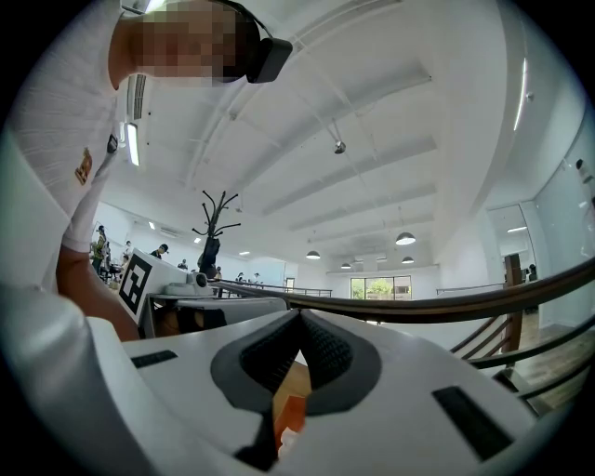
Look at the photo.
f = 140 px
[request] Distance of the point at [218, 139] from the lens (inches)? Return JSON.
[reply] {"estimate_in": 92.2}
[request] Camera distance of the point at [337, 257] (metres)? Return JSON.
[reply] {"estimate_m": 7.378}
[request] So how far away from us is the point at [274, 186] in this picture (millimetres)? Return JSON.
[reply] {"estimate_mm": 4259}
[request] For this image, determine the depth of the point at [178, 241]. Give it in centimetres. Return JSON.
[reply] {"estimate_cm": 625.3}
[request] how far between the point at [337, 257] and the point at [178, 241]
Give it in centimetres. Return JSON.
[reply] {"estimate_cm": 873.2}
